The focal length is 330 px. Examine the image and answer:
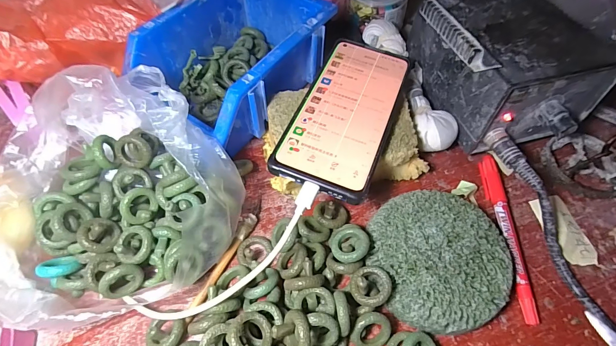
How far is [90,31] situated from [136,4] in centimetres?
4.5

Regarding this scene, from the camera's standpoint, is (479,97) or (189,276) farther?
(479,97)

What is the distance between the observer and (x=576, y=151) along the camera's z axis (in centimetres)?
31.0

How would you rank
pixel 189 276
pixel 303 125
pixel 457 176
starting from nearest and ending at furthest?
1. pixel 189 276
2. pixel 303 125
3. pixel 457 176

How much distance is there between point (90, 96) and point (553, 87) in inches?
13.41

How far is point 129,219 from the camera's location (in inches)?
9.50

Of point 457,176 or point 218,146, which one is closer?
point 218,146

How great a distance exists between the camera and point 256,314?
20.5 centimetres

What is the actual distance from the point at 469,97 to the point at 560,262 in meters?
0.145

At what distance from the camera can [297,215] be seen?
221 millimetres

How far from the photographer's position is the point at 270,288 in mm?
227

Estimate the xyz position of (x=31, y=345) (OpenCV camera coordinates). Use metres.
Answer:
(-0.184, 0.115, 0.220)

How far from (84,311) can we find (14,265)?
75 mm

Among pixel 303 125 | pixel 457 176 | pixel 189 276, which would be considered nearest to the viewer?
pixel 189 276

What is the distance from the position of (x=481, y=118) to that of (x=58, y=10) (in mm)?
359

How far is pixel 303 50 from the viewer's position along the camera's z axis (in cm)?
31.2

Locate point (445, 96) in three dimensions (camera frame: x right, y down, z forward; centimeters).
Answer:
(12.8, -7.1, 30.6)

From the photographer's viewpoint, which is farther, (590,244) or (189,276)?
(590,244)

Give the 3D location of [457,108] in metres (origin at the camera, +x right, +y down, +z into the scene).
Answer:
(0.133, -0.057, 0.293)

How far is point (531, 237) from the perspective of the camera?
10.61 inches

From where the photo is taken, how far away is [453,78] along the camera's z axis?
29.0 cm

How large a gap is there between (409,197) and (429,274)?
6.1 cm

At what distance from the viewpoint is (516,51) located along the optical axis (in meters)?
0.256
